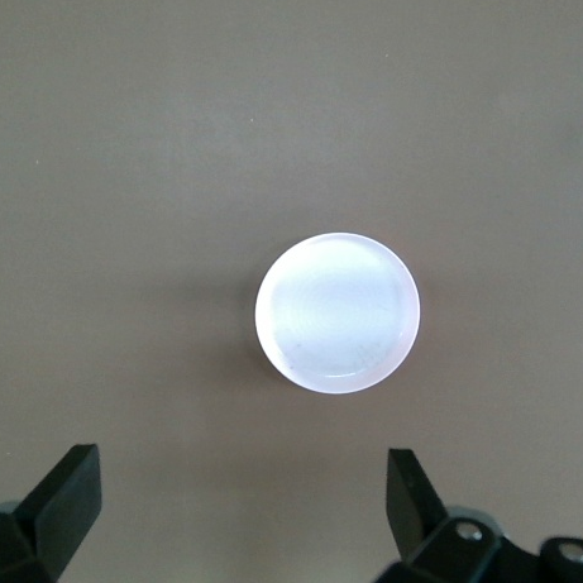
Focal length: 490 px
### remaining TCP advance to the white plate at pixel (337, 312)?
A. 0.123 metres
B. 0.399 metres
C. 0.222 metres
B

